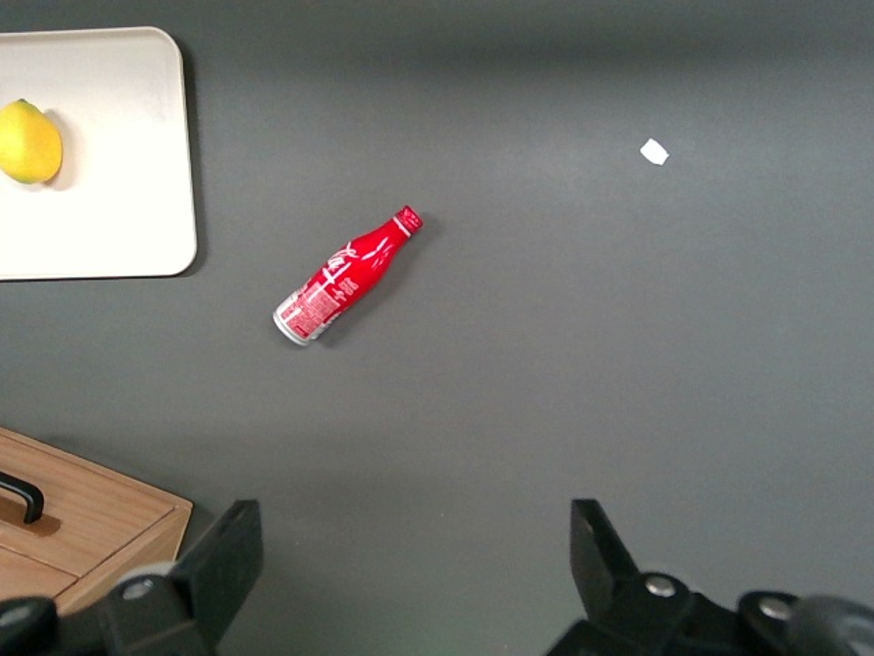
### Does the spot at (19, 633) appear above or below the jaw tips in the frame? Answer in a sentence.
The spot at (19, 633) appears below the jaw tips in the frame.

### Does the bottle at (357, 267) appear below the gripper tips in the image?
No.

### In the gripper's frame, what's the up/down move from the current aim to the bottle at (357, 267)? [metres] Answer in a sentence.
The up/down offset of the bottle at (357, 267) from the tool axis, in the tool frame, is 0.066 m up.

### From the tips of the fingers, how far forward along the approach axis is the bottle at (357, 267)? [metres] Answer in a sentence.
The approach-axis offset between the TCP and the bottle at (357, 267) is 0.403 m.

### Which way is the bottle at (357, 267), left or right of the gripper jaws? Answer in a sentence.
To line up with the bottle at (357, 267), the gripper must shift left.

